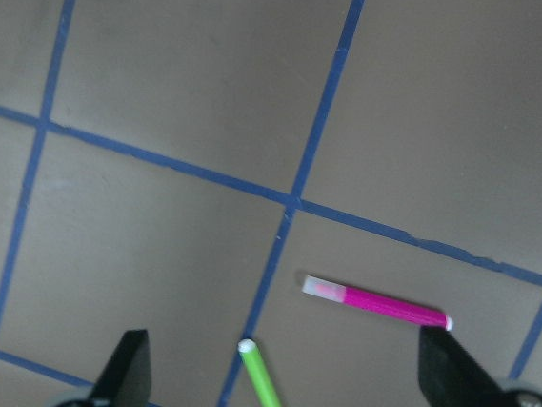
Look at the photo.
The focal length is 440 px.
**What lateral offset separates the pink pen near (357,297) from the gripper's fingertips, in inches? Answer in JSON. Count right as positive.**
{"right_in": 3.3}

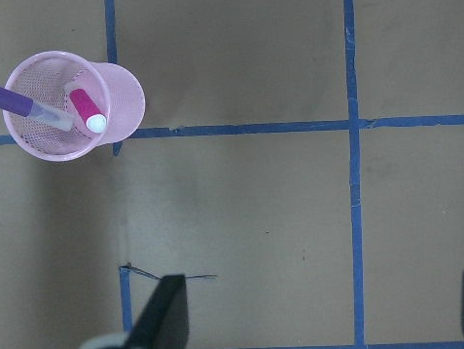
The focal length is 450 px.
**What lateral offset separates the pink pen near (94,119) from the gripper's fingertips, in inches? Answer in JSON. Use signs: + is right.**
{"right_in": -6.4}

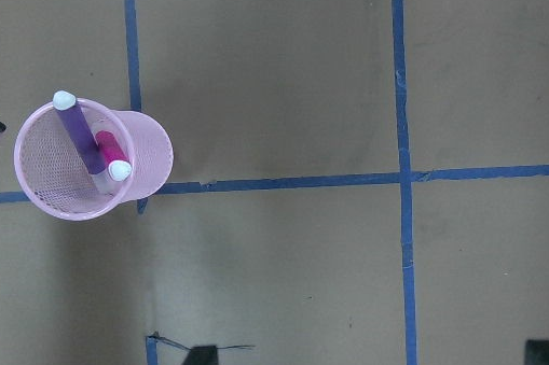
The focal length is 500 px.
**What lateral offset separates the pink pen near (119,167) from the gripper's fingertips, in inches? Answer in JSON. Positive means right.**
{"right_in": -6.3}

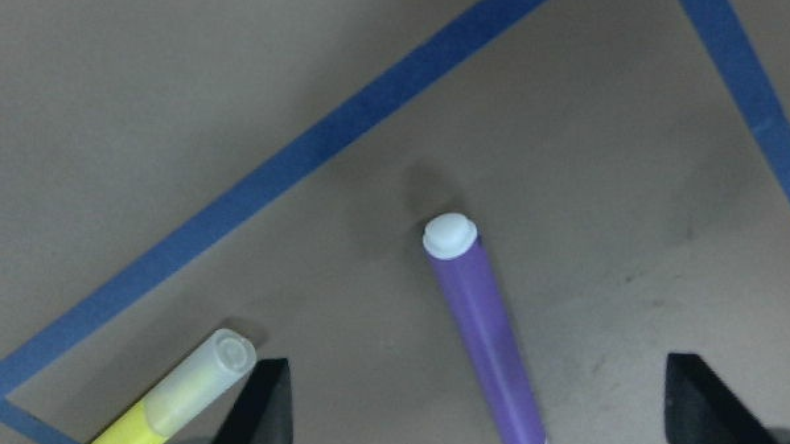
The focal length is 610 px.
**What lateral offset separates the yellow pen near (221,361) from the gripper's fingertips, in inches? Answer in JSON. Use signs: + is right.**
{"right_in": -2.8}

